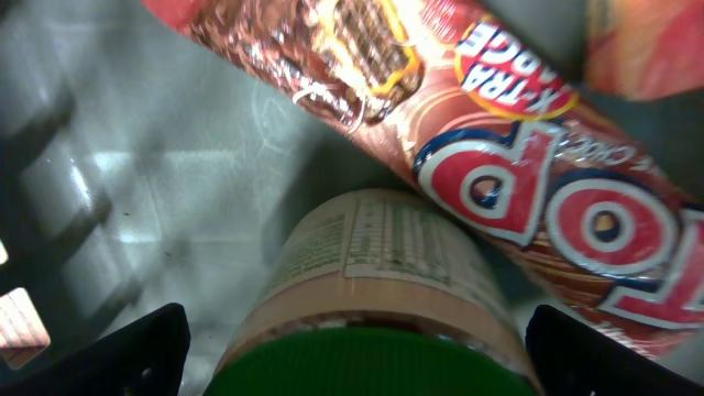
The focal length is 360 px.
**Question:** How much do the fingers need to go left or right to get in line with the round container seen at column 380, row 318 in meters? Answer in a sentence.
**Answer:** The left-right offset of the round container seen at column 380, row 318 with respect to the end effector is 0.005 metres right.

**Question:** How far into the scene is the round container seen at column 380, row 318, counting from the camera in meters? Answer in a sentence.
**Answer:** The camera depth at the round container seen at column 380, row 318 is 0.057 metres.

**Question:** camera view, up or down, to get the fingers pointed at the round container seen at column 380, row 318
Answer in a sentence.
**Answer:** In my own camera frame, to point at the round container seen at column 380, row 318 I have to go up.

